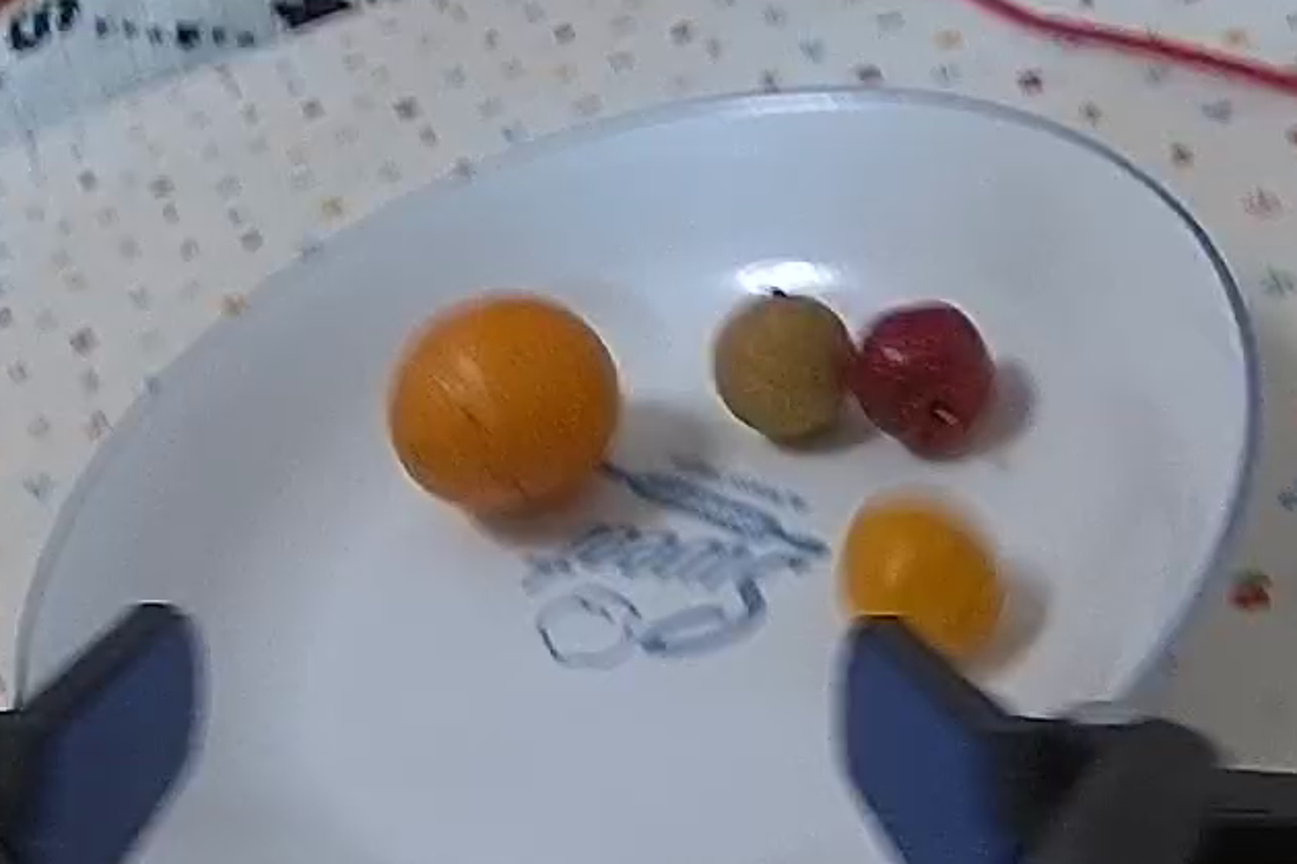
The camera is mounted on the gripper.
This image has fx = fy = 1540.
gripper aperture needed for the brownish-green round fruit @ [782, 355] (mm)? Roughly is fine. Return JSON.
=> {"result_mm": 25}
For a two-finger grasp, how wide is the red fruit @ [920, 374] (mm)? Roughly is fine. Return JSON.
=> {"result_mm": 24}
